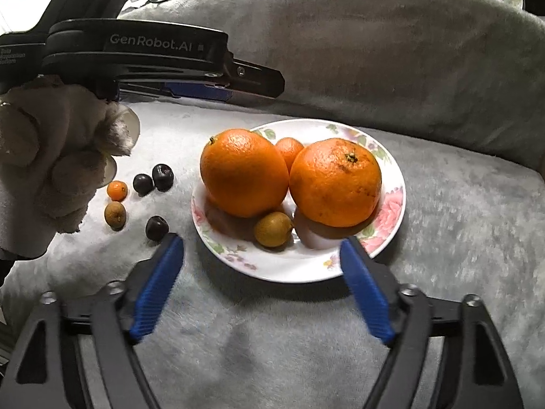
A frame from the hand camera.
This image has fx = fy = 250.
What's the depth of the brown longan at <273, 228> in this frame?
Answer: approx. 6.9 inches
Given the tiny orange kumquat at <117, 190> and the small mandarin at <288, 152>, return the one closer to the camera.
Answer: the small mandarin
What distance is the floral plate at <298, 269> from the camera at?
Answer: approx. 6.0 inches
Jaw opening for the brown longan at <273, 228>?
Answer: approx. 1.1 inches
